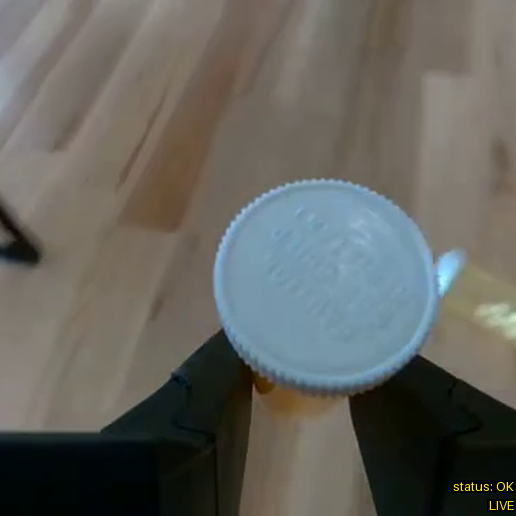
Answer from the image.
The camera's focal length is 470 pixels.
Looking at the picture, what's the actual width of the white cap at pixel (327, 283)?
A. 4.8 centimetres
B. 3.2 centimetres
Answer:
B. 3.2 centimetres
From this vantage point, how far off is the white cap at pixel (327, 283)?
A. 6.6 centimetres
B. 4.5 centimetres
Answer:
A. 6.6 centimetres
